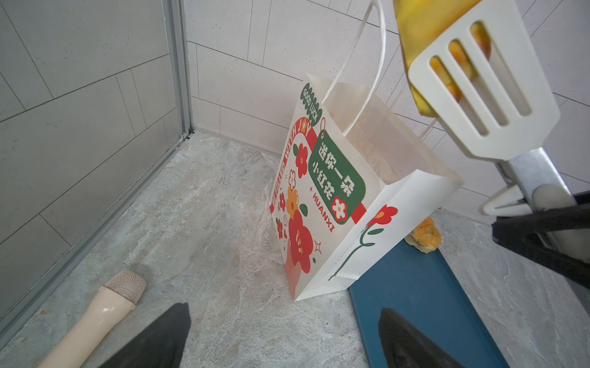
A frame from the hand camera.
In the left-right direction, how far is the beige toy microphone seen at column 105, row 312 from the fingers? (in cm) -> Left by 23.2 cm.
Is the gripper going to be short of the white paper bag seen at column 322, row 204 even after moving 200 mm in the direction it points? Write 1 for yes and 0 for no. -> 0
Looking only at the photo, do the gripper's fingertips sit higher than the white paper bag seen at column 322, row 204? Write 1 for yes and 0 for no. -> 0.
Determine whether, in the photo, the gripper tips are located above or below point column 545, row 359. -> Above.
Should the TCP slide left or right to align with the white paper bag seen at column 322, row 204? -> Right.
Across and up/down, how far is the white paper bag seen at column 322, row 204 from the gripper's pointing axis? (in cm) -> Right by 4.7 cm, then down by 3.4 cm.
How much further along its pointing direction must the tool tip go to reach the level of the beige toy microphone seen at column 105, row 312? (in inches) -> Approximately 4.7 in.
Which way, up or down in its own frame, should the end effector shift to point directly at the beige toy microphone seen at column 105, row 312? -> Down.
